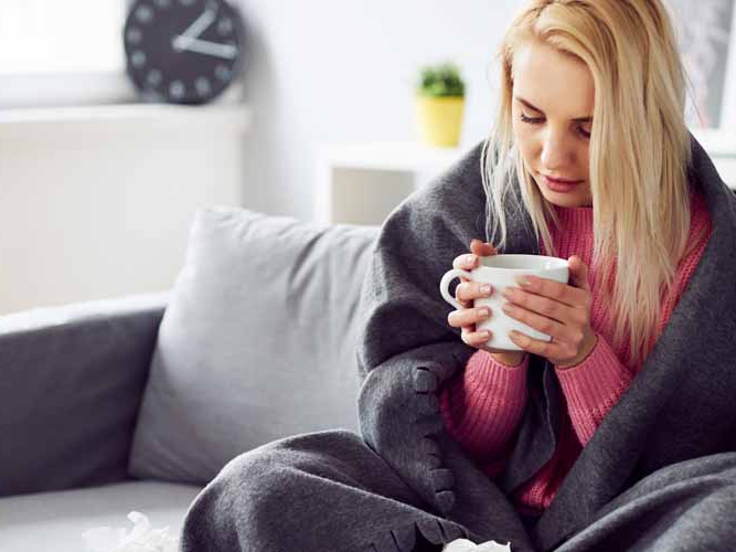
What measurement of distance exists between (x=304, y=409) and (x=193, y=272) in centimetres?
32

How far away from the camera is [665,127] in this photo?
1.40m

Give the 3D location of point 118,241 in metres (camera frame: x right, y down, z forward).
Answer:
(-0.67, -0.09, 3.65)

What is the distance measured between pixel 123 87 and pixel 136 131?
0.79 feet

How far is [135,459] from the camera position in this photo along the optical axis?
6.40ft

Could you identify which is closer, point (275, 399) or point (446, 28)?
point (275, 399)

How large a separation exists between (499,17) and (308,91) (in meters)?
0.66

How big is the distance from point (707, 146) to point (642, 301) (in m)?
1.63

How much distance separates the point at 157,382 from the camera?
1.96 metres

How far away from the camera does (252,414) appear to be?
72.7 inches

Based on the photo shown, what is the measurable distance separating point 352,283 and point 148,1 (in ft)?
6.58

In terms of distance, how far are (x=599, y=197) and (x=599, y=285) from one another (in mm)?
114

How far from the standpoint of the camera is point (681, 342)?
1.34 m

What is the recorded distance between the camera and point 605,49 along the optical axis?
4.45 feet

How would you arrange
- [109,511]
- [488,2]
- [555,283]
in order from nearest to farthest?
[555,283] → [109,511] → [488,2]

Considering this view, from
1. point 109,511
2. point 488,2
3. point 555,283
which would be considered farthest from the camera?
point 488,2

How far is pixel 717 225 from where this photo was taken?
1.37 m

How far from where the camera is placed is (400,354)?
1.49 meters

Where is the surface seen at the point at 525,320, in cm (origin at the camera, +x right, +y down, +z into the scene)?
(15, 4, 125)

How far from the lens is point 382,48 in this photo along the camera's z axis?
3.59 meters

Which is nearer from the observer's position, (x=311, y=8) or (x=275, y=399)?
(x=275, y=399)

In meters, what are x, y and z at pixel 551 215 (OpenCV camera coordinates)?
(0.21, -0.07, 1.51)

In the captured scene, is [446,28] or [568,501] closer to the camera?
[568,501]
